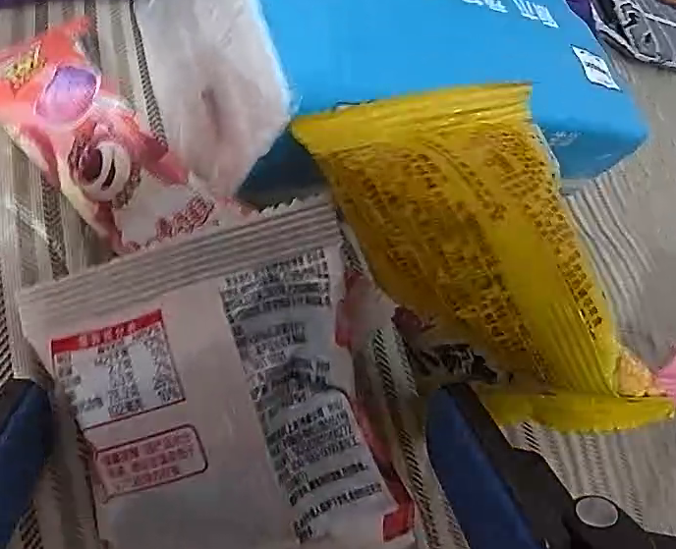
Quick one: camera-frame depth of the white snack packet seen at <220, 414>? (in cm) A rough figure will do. Maybe 11 centimeters.
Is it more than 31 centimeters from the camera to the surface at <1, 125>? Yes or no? No
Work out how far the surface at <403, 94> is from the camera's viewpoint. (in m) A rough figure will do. 0.12 meters or so.
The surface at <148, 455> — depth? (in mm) The surface at <148, 455> sits about 104 millimeters away.
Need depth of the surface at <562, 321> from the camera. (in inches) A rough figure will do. Approximately 4 inches.
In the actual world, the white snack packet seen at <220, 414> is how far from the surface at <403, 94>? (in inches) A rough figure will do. I'd say 3 inches.
